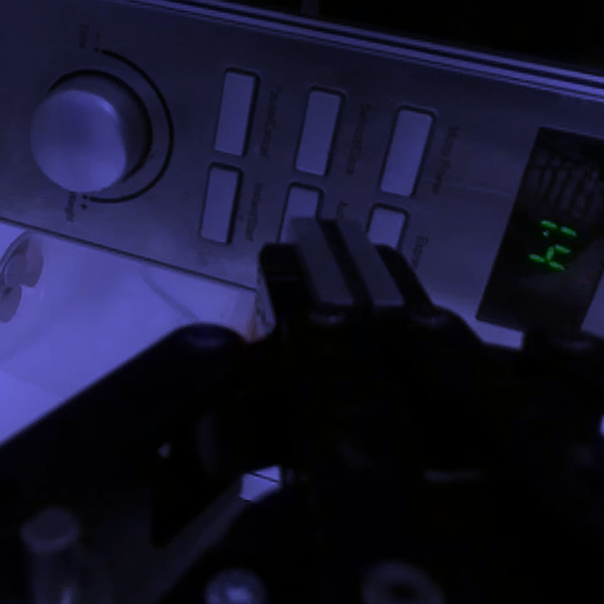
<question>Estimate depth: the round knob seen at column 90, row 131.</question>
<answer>23.7 centimetres.</answer>
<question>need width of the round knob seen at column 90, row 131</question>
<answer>3.3 centimetres.</answer>
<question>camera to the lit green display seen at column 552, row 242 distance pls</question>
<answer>21.4 centimetres.</answer>
